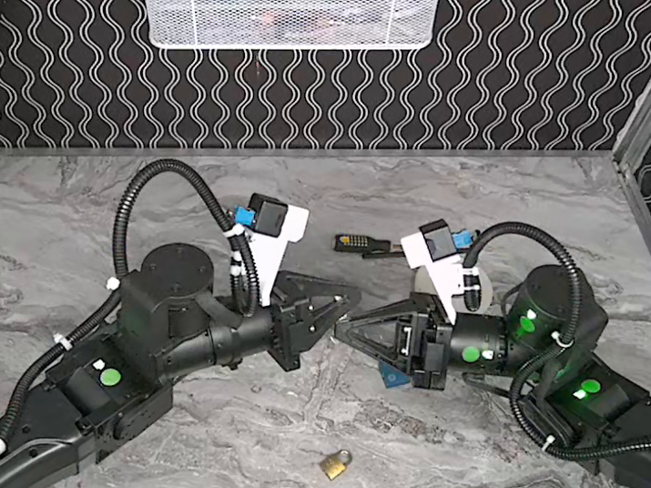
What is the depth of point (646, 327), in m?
1.004
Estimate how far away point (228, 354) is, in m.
0.585
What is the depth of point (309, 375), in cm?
95.6
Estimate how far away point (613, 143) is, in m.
1.252
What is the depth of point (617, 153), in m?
1.252
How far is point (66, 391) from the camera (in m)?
0.533
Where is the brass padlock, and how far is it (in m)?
(334, 465), 0.865 m
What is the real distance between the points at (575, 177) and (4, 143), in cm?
103.2
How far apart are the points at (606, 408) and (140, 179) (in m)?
0.432
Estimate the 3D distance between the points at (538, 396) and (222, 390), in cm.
46.0
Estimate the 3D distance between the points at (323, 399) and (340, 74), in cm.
53.4
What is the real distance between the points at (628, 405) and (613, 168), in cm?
76.1
